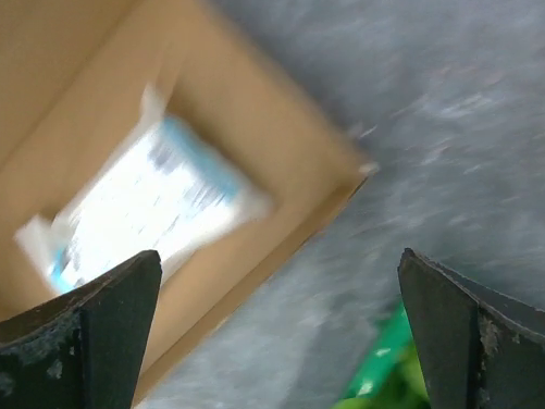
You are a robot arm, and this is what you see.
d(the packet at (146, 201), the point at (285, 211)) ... 8.8 cm
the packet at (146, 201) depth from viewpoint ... 25.8 cm
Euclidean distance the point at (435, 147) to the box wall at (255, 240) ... 13.1 cm
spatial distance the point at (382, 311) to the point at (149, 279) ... 18.7 cm
